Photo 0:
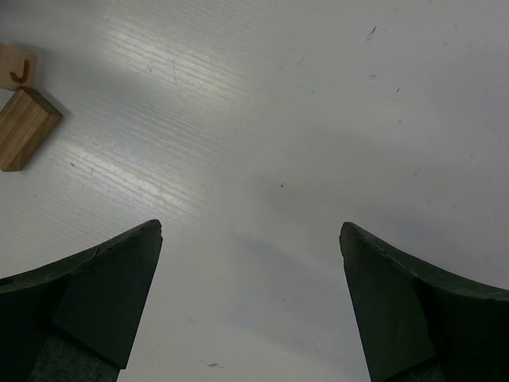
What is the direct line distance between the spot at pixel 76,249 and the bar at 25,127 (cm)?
9.9
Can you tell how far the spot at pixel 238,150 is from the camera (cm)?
23.0
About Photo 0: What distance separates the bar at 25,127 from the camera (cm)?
22.7
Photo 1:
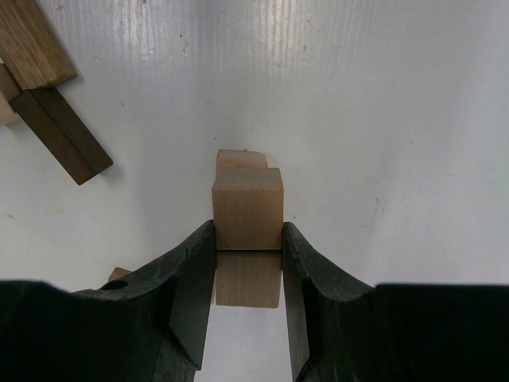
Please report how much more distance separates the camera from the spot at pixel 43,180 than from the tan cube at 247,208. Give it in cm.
8.8
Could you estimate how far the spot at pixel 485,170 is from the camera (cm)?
24.2
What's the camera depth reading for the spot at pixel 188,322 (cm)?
9.2
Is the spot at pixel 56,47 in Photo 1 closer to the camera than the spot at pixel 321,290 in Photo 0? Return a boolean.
true
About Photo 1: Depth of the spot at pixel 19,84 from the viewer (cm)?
18.5
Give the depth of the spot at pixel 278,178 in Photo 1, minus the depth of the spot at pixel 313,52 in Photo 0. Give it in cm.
-7.6
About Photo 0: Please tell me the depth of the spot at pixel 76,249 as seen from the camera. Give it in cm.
24.9
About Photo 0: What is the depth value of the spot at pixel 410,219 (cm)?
22.6
